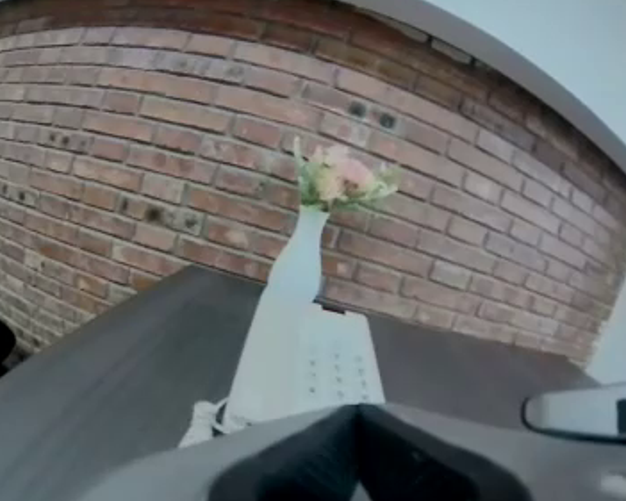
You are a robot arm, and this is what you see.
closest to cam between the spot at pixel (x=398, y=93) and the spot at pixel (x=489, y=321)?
The spot at pixel (x=398, y=93).
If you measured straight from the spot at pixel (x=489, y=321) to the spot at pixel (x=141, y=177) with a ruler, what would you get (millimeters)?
970 millimetres.
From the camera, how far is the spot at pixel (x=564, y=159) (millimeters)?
559 millimetres.
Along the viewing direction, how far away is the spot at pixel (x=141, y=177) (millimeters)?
585 millimetres.
